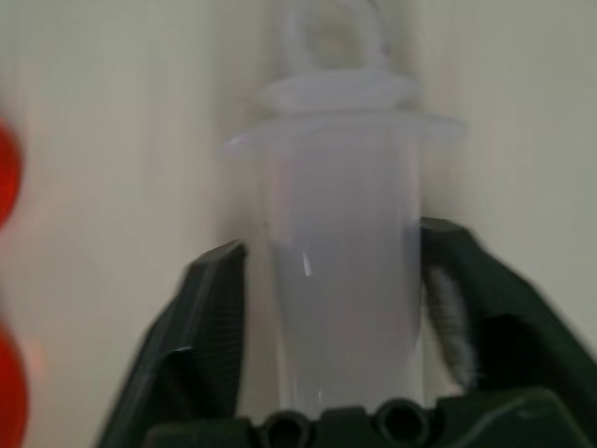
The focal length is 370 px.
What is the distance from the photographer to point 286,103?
87 millimetres

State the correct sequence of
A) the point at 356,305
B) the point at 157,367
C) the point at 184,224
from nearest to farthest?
the point at 157,367
the point at 356,305
the point at 184,224

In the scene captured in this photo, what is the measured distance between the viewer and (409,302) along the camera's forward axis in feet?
0.282

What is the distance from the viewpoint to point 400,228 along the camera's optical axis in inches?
3.30

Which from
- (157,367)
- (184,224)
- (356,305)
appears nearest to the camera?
(157,367)

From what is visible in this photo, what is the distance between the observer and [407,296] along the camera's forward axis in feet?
0.281

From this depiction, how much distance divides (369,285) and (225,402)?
0.125 feet

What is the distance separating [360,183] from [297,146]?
0.016m

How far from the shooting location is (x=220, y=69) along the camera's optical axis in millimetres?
118

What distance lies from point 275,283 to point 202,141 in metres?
0.056

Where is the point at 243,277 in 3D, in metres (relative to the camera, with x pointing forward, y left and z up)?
(0.097, 0.014, -0.014)

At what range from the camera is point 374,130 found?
8.1 cm

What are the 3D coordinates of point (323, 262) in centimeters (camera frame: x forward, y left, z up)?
(8.3, -0.6, -0.8)

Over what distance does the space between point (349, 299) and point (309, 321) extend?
0.034ft

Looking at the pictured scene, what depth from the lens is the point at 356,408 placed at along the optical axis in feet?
0.209

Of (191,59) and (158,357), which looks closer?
(158,357)

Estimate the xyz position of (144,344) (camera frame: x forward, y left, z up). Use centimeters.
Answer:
(6.5, 2.7, -2.1)

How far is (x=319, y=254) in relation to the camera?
0.084 meters

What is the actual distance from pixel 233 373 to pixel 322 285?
0.090 ft

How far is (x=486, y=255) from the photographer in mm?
73

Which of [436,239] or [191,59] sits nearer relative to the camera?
[436,239]

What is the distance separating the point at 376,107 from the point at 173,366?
0.223 ft

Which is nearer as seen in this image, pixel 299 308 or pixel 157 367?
pixel 157 367
